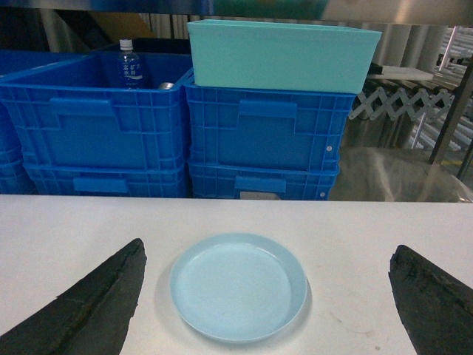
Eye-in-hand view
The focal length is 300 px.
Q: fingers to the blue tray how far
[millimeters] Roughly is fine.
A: 327 mm.
